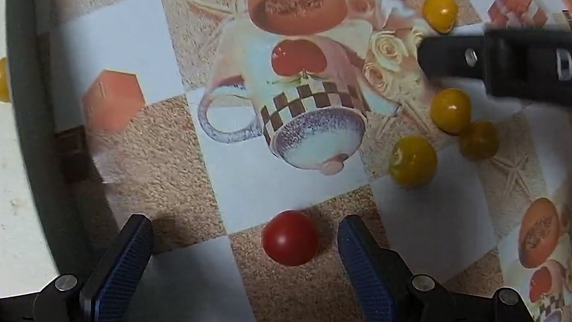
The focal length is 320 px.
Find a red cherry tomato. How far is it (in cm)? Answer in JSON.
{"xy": [288, 238], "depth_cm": 10.7}
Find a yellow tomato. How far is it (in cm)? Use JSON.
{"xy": [414, 161], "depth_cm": 11.6}
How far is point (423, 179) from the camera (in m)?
0.117
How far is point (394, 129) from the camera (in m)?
0.138
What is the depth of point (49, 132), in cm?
12.6
